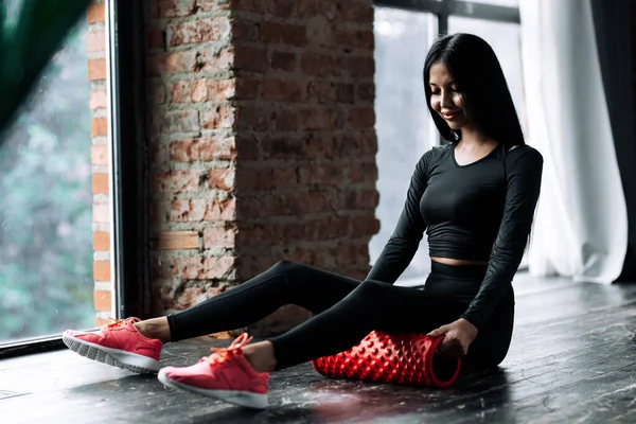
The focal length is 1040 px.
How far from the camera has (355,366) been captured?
2.61 meters

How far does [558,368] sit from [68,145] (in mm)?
1715

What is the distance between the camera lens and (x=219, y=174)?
136 inches

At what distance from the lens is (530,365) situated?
113 inches

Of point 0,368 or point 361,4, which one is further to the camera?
point 361,4

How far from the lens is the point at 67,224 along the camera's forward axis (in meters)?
3.43

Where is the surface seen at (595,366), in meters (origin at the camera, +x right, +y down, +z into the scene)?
(0.75, 0.42, 2.81)

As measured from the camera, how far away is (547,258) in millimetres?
5207

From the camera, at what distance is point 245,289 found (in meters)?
2.61

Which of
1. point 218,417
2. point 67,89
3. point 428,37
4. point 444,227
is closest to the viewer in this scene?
point 218,417

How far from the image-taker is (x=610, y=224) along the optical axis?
5.07 metres

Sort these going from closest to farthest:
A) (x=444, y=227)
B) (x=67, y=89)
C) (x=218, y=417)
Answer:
(x=218, y=417) → (x=444, y=227) → (x=67, y=89)

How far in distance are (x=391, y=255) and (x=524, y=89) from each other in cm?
270

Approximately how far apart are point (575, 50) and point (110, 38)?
2452mm

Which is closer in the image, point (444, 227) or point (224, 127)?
point (444, 227)

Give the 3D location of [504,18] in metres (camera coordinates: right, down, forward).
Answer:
(0.93, -0.97, 5.23)

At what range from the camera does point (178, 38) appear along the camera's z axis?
355 cm

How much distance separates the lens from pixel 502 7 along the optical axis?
5230mm

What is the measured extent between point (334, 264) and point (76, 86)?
1.08 metres

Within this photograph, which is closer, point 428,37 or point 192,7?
point 192,7

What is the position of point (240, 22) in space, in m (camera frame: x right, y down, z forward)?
(-0.26, -0.62, 3.42)

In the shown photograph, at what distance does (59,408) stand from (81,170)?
1226mm

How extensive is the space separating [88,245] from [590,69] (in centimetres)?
272
